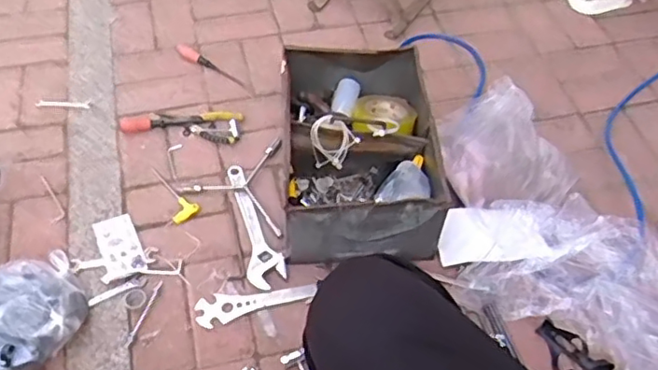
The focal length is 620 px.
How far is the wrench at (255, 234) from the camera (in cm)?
117.8
